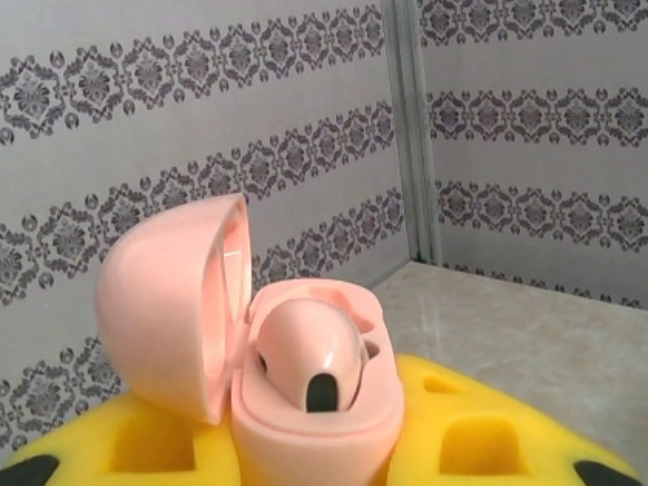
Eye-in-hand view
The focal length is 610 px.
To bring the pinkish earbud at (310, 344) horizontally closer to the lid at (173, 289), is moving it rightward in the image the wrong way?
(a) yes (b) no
a
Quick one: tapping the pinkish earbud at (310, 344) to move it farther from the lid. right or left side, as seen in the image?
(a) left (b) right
a
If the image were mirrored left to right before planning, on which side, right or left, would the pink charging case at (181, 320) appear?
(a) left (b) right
b
